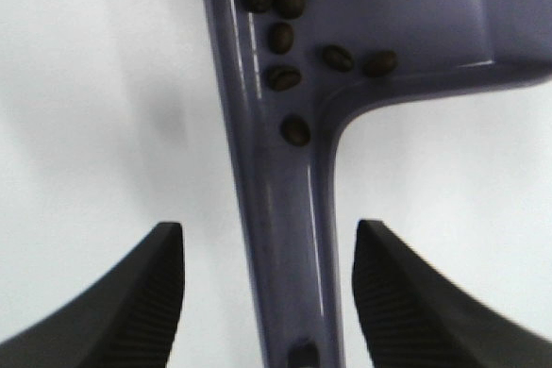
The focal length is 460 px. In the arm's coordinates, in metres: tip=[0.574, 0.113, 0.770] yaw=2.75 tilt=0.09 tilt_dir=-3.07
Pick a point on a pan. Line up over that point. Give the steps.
Pan: pixel (430, 11)
Where the gripper would land: (256, 184)
Error right in the image ≈ 0.054 m
Error up in the image ≈ 0.059 m
Image right, in the arm's axes = (cos(yaw), sin(yaw)) = (cos(2.75), sin(2.75)) = (-0.924, 0.382)
Image up, in the arm's axes = (-sin(yaw), cos(yaw)) = (-0.382, -0.924)
Move = error right · image right + error up · image up = 0.054 · (-0.924, 0.382) + 0.059 · (-0.382, -0.924) = (-0.072, -0.034) m
Target = tip + move = (0.574, 0.113) + (-0.072, -0.034) = (0.502, 0.079) m
Distance to move = √((-0.072)² + (-0.034)²) = 0.080 m
Lined up before the move (within 0.02 m)? 0.080 ≥ 0.02, so no
